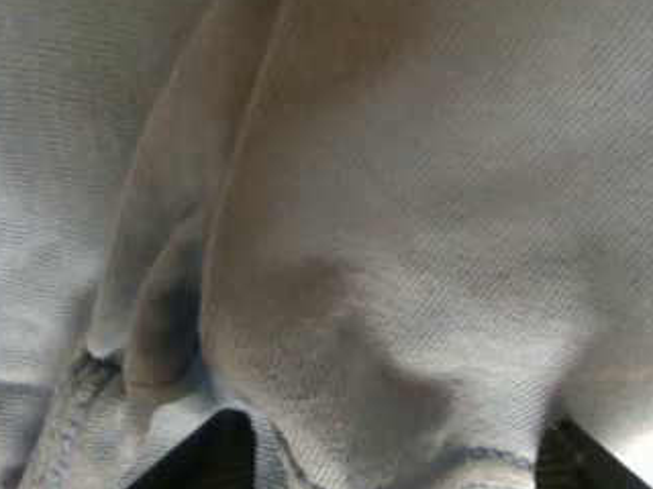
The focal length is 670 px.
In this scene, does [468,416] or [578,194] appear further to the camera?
[468,416]

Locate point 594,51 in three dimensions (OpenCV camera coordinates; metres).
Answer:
(0.027, -0.019, 0.063)

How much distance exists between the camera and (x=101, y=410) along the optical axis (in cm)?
10.2

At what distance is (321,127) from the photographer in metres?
0.073

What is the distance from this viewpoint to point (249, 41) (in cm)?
7.1

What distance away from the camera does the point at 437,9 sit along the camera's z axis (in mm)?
63

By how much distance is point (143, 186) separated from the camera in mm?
83

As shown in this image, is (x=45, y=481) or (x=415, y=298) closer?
(x=415, y=298)

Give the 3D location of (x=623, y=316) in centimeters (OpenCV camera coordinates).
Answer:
(3.7, 0.9, 7.9)

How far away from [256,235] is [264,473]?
0.042 metres

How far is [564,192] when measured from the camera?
73mm

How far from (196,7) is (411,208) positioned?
32 mm

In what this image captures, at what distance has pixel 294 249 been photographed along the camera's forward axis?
81mm

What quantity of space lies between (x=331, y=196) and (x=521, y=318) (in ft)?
0.095

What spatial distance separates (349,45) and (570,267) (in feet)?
0.122

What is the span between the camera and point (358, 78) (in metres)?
0.069

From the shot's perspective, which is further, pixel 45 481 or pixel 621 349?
pixel 45 481

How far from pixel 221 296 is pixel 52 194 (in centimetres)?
2.4

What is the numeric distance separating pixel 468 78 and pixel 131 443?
2.87 inches

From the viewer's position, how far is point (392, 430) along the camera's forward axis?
0.093 m

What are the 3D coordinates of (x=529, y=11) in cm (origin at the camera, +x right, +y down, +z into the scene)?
(2.0, -2.3, 6.2)
